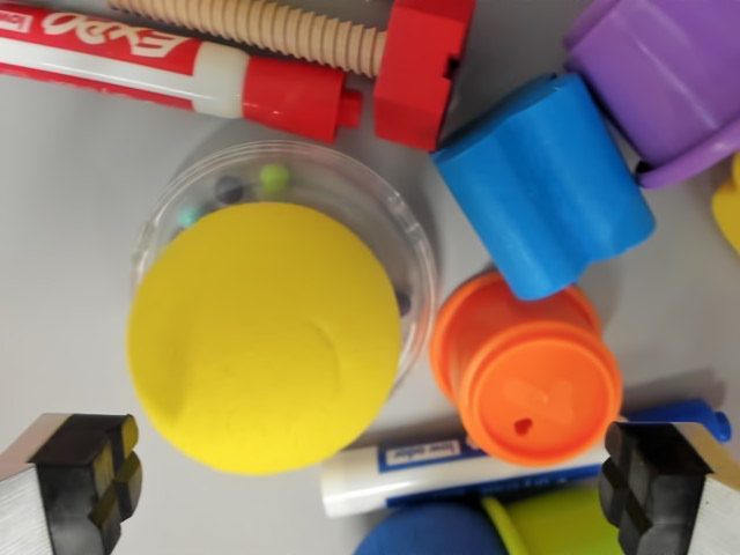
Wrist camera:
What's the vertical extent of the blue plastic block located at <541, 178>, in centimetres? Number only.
3.4
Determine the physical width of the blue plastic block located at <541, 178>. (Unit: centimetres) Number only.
3.6
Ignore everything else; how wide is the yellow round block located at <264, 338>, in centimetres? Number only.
5.8
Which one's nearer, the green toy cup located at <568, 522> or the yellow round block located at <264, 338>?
yellow round block
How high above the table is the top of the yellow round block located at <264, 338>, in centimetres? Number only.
6.3
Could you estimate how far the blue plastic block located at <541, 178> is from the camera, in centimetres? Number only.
13.4
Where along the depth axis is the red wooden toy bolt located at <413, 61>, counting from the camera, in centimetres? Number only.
12.8
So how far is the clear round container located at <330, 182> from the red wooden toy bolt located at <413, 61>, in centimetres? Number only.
4.4
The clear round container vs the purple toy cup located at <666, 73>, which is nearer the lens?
purple toy cup
